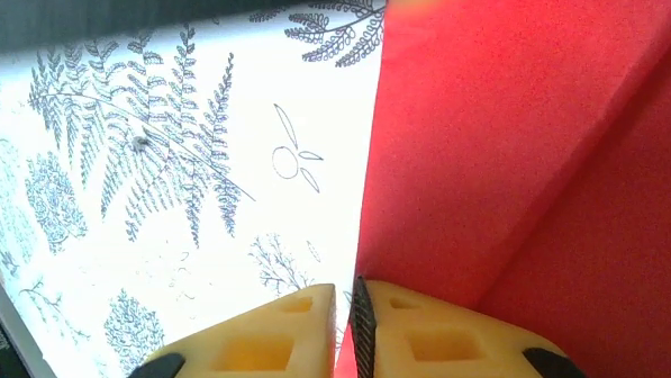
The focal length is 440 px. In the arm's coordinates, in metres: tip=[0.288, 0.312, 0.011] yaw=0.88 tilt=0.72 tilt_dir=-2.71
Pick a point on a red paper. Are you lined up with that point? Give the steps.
Red paper: pixel (524, 124)
Where the gripper would land if lowered vertically: (352, 302)
Gap right in the picture ~ 0.033 m
Gap up in the picture ~ 0.040 m
Picture right, in the arm's axes = (cos(yaw), sin(yaw)) = (cos(0.88), sin(0.88)) = (0.637, 0.771)
Picture up, in the arm's axes = (-sin(yaw), cos(yaw)) = (-0.771, 0.637)
Move = gap right * picture right + gap up * picture up = 0.033 * (0.637, 0.771) + 0.040 * (-0.771, 0.637) = (-0.010, 0.051) m
Target = tip + move = (0.288, 0.312) + (-0.010, 0.051) = (0.278, 0.363) m
Distance to move = sqrt((-0.010)**2 + 0.051**2) = 0.052 m
Lined up (within 0.02 m)? 0.052 >= 0.02, so no
